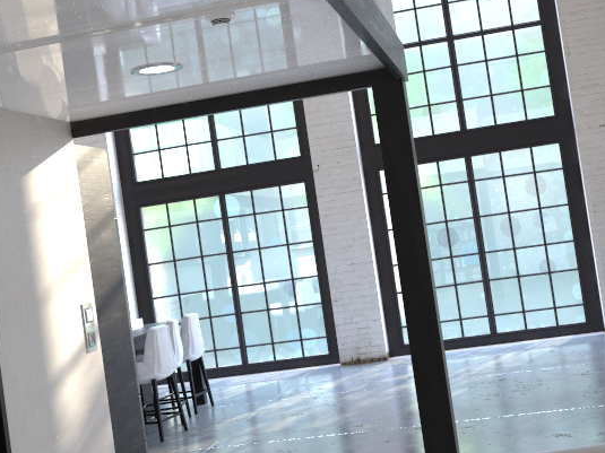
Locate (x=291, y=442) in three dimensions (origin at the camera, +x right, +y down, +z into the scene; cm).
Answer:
(-8, 161, 751)

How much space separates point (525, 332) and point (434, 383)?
6768 millimetres

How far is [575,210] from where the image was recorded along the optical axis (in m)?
11.3

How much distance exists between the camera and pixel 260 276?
480 inches

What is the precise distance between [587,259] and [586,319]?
68cm

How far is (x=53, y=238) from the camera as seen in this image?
16.9 ft

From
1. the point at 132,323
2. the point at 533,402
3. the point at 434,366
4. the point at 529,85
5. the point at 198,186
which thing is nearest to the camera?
the point at 434,366

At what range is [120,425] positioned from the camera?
579 cm

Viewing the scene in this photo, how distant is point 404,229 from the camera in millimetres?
5009

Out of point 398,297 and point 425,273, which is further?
point 398,297

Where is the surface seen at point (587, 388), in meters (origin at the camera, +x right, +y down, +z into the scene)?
(2.26, 1.28, 7.90)

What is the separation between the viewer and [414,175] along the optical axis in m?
5.00

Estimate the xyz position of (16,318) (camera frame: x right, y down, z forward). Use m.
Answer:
(-1.31, 0.42, 4.66)

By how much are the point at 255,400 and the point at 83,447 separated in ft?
15.9

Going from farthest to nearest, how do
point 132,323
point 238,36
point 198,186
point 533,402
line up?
point 198,186
point 132,323
point 533,402
point 238,36

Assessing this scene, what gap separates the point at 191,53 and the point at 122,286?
7.62ft

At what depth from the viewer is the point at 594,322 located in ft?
37.1

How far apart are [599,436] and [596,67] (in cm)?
590

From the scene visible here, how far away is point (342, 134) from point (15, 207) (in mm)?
7140

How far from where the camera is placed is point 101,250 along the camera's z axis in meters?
5.88

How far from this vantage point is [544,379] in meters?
8.64

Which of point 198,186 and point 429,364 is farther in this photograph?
point 198,186

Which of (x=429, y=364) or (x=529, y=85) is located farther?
(x=529, y=85)
